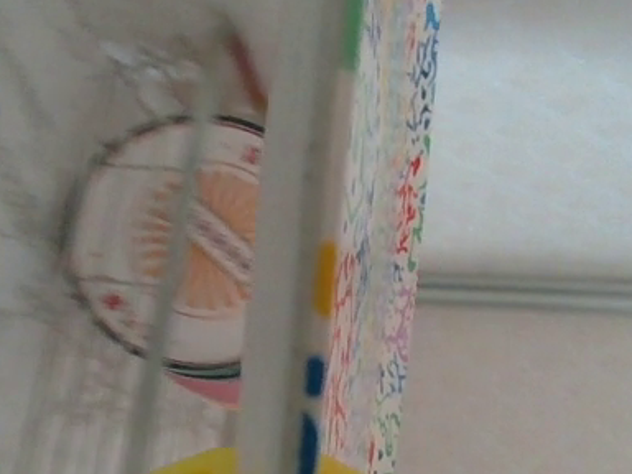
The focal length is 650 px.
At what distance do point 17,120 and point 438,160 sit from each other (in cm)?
34.6

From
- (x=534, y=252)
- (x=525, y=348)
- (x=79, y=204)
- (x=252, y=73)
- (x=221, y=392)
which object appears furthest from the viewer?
(x=525, y=348)

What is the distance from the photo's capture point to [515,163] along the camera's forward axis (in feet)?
1.866

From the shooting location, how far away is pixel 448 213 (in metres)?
0.672

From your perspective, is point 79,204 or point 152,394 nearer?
point 152,394

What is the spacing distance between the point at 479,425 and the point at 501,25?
0.512m

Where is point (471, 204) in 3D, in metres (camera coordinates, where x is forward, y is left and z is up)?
(0.651, -0.150, 0.030)

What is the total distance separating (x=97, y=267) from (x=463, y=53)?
278mm

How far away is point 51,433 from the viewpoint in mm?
414

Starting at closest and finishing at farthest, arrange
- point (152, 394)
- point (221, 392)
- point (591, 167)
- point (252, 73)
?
point (152, 394)
point (221, 392)
point (252, 73)
point (591, 167)

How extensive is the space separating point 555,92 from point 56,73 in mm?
341

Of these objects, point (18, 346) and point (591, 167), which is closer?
point (18, 346)

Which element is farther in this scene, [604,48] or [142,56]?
[142,56]

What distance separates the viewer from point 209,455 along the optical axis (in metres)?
0.086

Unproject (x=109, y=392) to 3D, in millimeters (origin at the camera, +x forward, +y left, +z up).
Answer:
(491, 164, -123)

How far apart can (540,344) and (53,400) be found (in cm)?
59.7

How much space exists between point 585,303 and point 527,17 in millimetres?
481

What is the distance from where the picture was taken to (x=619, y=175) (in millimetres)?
568

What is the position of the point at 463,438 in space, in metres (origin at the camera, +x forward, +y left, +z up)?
(0.775, -0.176, -0.242)

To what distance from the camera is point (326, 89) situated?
0.064 metres

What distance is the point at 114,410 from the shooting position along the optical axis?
50.0 cm

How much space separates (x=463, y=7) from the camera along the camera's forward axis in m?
0.409

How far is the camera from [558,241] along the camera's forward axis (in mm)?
705
